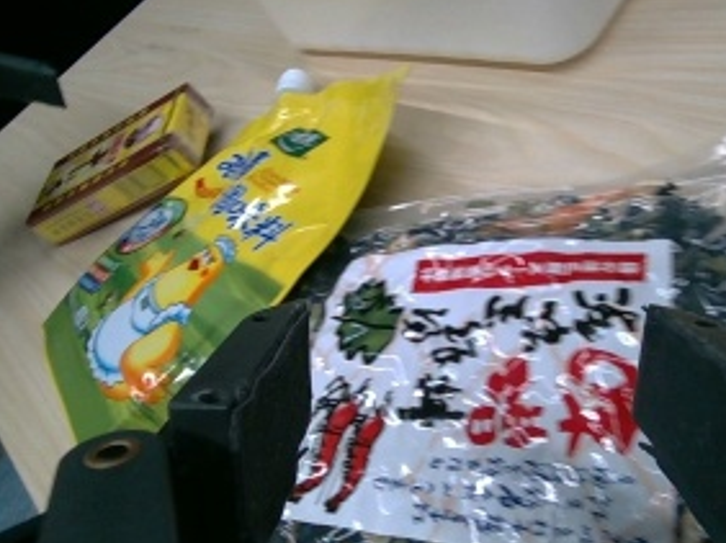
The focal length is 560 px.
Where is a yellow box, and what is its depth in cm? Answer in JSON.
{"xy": [117, 173], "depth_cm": 32.6}
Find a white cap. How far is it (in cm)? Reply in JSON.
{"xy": [297, 83], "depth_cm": 31.1}
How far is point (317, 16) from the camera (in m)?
0.313
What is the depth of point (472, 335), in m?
0.177
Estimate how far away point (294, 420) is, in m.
0.089
